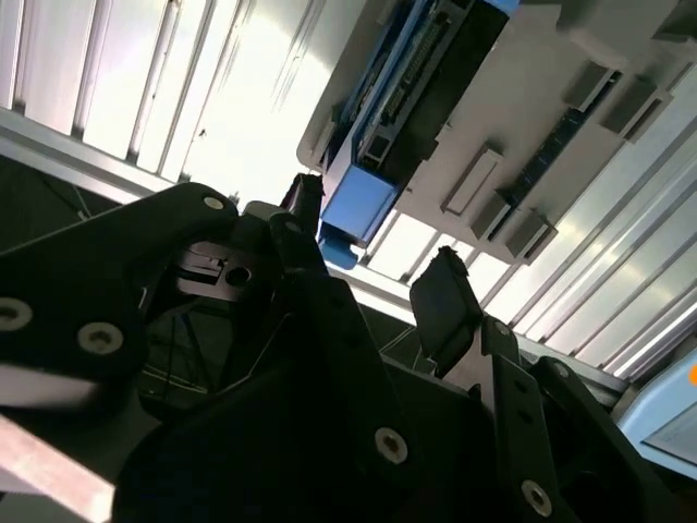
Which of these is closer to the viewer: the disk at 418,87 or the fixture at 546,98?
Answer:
disk
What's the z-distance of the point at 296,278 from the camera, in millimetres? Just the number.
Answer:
91
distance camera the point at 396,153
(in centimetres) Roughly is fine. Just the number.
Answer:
16
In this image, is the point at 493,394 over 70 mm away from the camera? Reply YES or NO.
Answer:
YES.
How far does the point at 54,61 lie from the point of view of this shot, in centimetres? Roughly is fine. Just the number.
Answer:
28
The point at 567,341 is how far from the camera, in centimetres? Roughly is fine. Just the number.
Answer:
42
